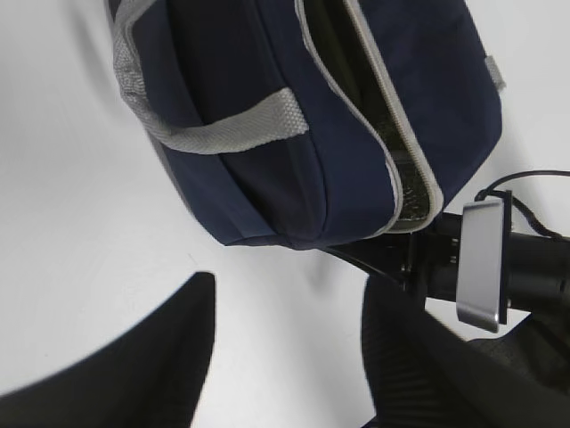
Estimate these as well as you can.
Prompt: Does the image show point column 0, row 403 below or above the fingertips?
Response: below

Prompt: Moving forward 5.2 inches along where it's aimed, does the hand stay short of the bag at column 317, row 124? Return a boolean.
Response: false

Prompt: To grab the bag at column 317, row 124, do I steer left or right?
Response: right

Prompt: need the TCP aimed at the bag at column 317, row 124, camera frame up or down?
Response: up

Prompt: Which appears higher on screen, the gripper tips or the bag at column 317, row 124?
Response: the bag at column 317, row 124

